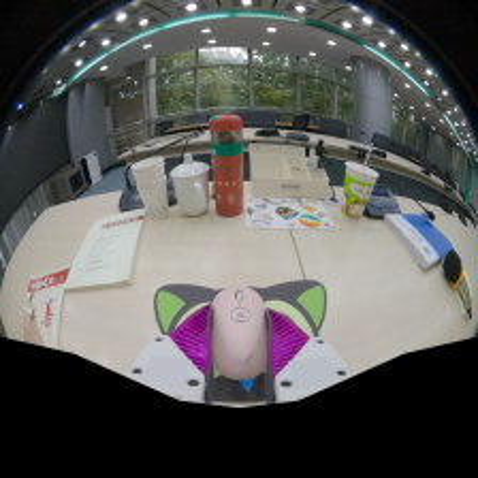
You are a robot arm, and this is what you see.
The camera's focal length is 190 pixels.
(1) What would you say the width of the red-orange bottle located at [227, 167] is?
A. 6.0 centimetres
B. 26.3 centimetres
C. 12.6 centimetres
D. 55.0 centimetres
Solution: A
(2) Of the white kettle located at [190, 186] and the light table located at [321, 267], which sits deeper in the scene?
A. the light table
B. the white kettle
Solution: B
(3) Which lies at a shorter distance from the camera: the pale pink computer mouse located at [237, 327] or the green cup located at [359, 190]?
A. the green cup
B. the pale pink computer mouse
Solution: B
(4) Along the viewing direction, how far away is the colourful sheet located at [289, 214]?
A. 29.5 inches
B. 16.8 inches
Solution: B
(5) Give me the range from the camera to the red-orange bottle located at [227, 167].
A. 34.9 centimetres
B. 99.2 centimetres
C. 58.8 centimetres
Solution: A
